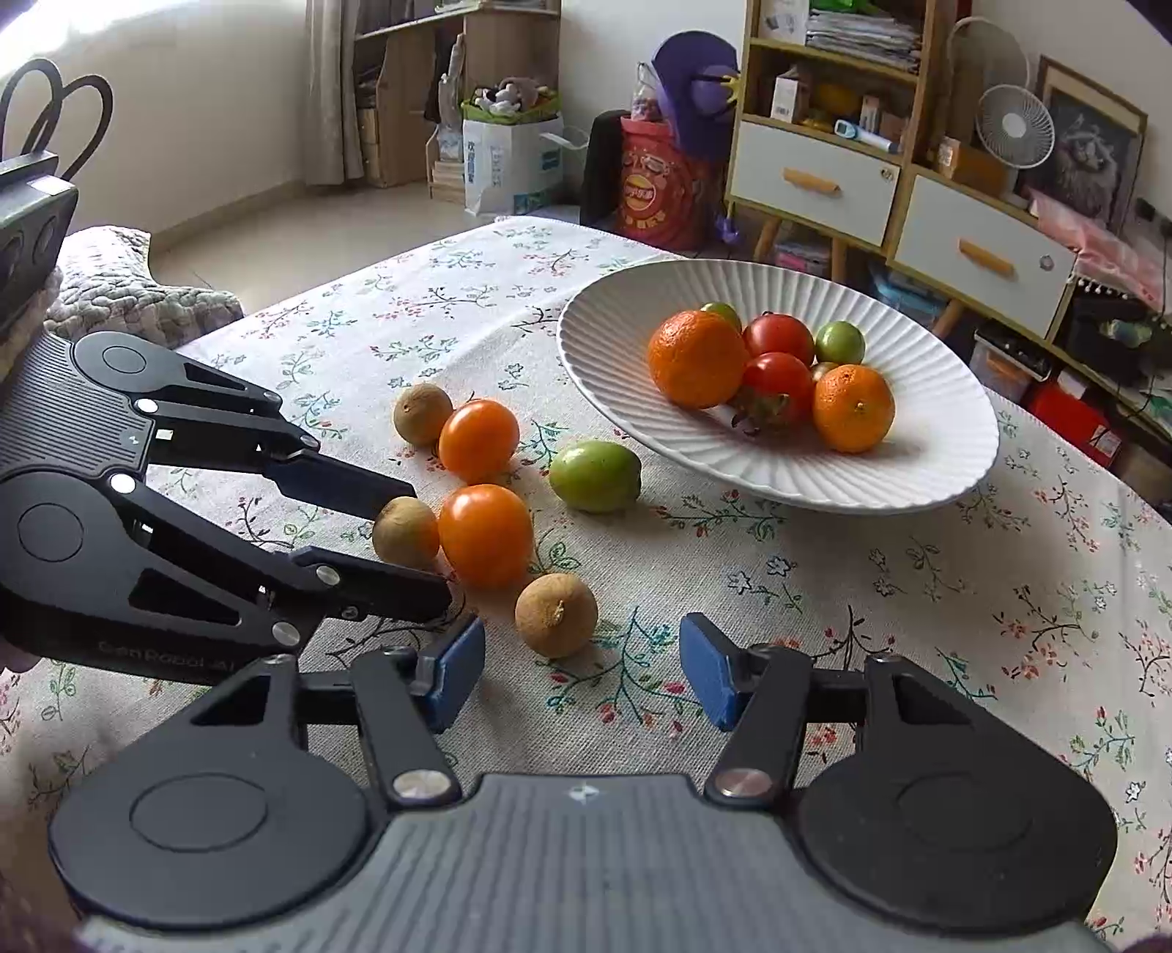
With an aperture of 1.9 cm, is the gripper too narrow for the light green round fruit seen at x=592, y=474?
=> yes
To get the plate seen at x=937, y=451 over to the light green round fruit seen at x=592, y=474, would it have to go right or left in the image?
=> left
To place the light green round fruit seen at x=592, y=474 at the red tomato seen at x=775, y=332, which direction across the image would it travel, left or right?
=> right
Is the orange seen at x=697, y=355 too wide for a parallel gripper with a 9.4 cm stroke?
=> no
